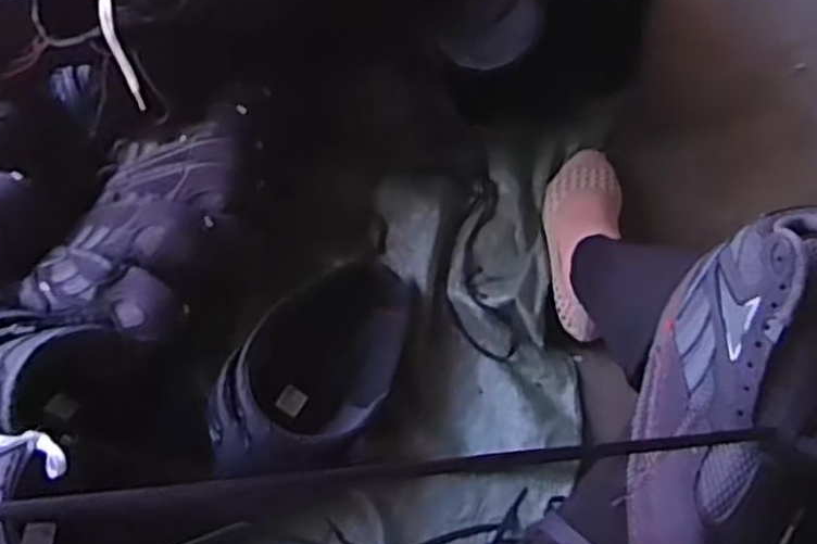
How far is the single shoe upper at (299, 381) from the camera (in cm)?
82.7
